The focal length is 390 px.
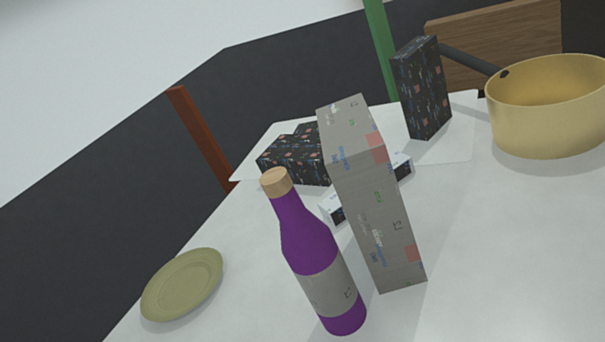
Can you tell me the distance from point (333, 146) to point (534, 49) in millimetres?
2138

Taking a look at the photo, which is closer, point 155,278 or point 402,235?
point 402,235

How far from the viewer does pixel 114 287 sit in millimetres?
2094

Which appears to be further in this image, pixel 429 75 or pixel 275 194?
pixel 429 75

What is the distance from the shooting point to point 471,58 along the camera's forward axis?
2.372ft

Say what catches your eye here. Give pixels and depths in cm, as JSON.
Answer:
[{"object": "pot", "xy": [543, 87], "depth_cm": 68.4}, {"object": "plate", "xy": [181, 284], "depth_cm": 67.0}, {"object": "box", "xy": [297, 159], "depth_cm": 75.7}]

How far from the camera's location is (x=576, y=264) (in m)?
0.441

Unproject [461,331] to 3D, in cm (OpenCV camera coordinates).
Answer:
(17.6, 17.7, 42.8)

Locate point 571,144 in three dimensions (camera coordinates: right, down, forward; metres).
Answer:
(0.393, -0.038, 0.568)

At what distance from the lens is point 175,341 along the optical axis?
57.4cm

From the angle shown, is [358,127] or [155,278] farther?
[155,278]

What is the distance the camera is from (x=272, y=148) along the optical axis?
0.837m

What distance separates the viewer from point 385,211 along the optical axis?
0.435 meters

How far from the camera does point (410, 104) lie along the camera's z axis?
28.42 inches

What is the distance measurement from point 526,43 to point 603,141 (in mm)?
1792

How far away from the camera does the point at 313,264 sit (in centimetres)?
41.2

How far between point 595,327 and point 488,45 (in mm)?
2113

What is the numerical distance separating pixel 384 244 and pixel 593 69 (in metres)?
0.459
